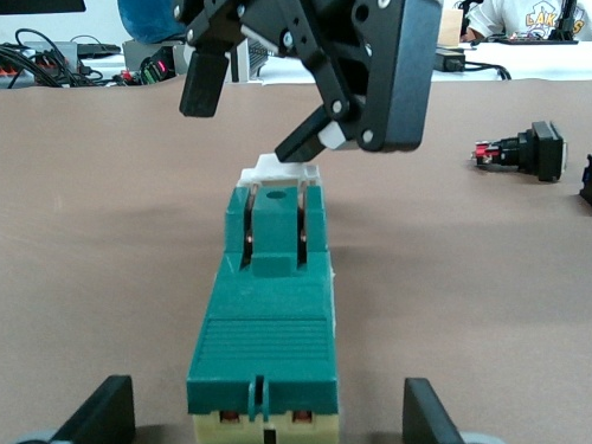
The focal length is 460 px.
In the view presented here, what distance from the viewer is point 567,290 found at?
0.694 feet

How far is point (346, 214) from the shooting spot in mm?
287

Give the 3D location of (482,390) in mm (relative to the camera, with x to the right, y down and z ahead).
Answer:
(65, 59, 159)

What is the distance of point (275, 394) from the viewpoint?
0.418 ft

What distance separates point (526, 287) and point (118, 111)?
0.49m

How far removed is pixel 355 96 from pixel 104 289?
14.5cm

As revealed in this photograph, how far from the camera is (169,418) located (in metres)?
0.15

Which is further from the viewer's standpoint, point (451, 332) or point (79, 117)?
point (79, 117)

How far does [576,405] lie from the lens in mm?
152

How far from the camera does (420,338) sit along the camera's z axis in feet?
0.60

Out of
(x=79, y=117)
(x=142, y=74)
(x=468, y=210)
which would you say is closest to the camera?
(x=468, y=210)

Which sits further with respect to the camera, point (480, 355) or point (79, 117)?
point (79, 117)

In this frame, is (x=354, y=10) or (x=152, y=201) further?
(x=152, y=201)

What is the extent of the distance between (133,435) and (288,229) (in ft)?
0.30

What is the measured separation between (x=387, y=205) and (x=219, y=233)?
0.11 meters

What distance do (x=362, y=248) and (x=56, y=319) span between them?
0.15 metres

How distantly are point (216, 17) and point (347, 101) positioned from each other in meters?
0.09

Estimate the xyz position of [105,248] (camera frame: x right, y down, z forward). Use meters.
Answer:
(-0.105, 0.014, 0.252)

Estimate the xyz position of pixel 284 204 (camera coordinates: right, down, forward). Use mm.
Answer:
(-5, -7, 191)

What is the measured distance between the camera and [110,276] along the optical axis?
227 mm

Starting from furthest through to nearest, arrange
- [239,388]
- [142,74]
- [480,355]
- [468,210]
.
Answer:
[142,74], [468,210], [480,355], [239,388]

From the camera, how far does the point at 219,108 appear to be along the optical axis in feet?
1.81

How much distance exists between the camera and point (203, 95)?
0.26 meters
